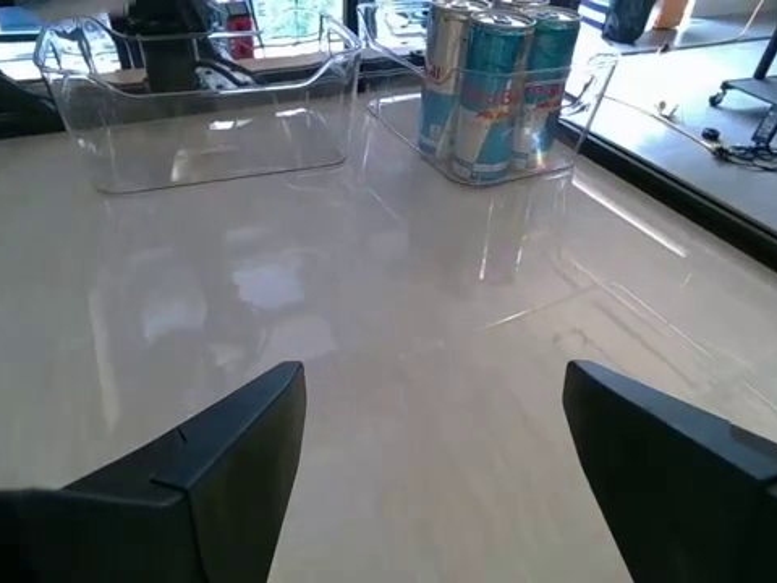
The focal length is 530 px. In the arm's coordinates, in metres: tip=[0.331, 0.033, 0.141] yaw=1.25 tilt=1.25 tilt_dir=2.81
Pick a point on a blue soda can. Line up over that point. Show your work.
Blue soda can: at (502, 29)
Going straight down, the gripper lands: below the picture
Offset right in the picture ≈ 0.076 m
Offset up in the picture ≈ 0.370 m
Picture right, in the arm's axes = (cos(yaw), sin(yaw)) = (cos(1.25), sin(1.25)) = (0.315, 0.949)
Picture up, in the arm's axes = (-sin(yaw), cos(yaw)) = (-0.949, 0.315)
Move = offset right × picture right + offset up × picture up = 0.076 × (0.315, 0.949) + 0.370 × (-0.949, 0.315) = (-0.327, 0.189) m
New position = tip + move = (0.331, 0.033) + (-0.327, 0.189) = (0.004, 0.222) m
Length of the move = √((-0.327)² + 0.189²) = 0.378 m
Lined up to begin with (within 0.02 m)? 0.378 ≥ 0.02, so no
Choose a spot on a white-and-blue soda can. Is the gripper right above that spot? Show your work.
White-and-blue soda can: at (449, 78)
Going straight down, the gripper lands: below the picture
Offset right in the picture ≈ 0.043 m
Offset up in the picture ≈ 0.406 m
Picture right, in the arm's axes = (cos(yaw), sin(yaw)) = (cos(1.25), sin(1.25)) = (0.315, 0.949)
Picture up, in the arm's axes = (-sin(yaw), cos(yaw)) = (-0.949, 0.315)
Move = offset right × picture right + offset up × picture up = 0.043 × (0.315, 0.949) + 0.406 × (-0.949, 0.315) = (-0.372, 0.169) m
New position = tip + move = (0.331, 0.033) + (-0.372, 0.169) = (-0.041, 0.202) m
Length of the move = √((-0.372)² + 0.169²) = 0.409 m
Lined up (within 0.02 m)? 0.409 ≥ 0.02, so no
